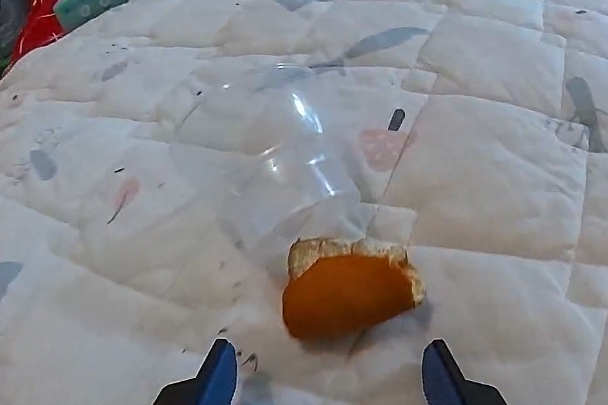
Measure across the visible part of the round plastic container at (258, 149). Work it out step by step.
True size: about 6.7 cm
Edge pixels: (201, 193), (336, 134)
Size in pixels = sqrt((336 - 201)^2 + (193 - 134)^2) = 147 px
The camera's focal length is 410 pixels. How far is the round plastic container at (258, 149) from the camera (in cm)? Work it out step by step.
Distance = focal length * true size / size in pixels = 410 * 6.7 / 147 = 18.7 cm
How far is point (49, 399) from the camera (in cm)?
12.7
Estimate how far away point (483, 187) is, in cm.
14.9
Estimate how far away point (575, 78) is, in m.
0.171
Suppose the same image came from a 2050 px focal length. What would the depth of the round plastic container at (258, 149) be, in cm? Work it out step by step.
Distance = focal length * true size / size in pixels = 2050 * 6.7 / 147 = 93.4 cm
